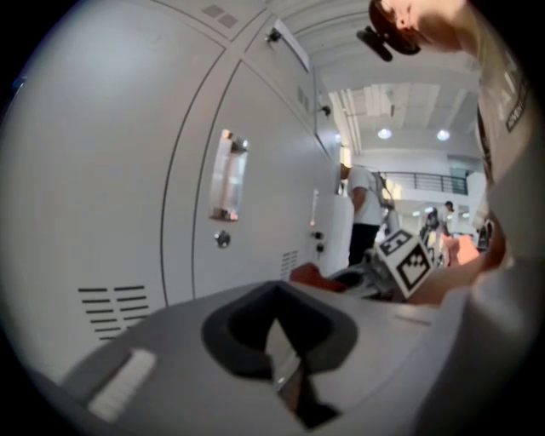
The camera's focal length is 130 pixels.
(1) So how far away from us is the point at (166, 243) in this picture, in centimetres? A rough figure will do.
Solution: Around 10cm.
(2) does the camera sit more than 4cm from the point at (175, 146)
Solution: Yes
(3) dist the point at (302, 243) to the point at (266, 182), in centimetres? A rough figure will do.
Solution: Close to 20cm.
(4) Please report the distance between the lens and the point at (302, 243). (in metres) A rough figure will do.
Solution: 0.33m, roughly.
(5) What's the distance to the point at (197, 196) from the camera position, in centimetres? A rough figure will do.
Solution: About 12cm from the camera.
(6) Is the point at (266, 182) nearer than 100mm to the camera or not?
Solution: No
